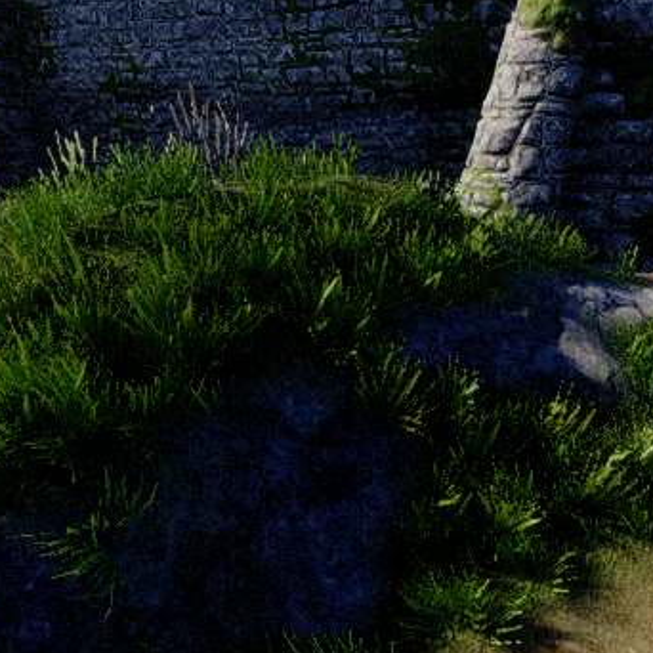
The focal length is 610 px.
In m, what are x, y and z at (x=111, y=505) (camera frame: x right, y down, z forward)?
(-1.85, 1.57, 5.35)

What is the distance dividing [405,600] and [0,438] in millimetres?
3779

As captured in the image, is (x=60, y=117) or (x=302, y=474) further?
(x=60, y=117)

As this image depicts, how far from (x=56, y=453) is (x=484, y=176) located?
11460mm

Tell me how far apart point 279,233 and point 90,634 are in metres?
4.60

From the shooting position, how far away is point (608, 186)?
13.5 metres

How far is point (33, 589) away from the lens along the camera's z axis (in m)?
4.95

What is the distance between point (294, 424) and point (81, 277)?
2586 mm

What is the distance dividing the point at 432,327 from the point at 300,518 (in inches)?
116

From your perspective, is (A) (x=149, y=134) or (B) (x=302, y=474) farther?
(A) (x=149, y=134)

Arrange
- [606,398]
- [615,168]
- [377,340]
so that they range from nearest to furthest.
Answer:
1. [377,340]
2. [606,398]
3. [615,168]

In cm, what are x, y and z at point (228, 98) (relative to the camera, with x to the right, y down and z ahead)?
(-320, -753, 2156)

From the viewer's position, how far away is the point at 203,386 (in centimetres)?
585

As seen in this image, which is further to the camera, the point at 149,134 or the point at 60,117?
the point at 60,117

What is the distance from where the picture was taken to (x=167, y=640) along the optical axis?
505 centimetres

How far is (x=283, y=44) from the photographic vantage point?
20059mm

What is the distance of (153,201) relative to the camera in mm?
8493

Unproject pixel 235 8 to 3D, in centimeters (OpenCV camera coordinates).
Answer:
(-273, -980, 2029)

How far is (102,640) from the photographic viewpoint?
4.94 metres

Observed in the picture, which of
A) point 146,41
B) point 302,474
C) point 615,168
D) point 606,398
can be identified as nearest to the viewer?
point 302,474

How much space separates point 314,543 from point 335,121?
16697 mm

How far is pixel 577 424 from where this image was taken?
7.10m

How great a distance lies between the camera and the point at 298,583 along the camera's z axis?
5442 mm
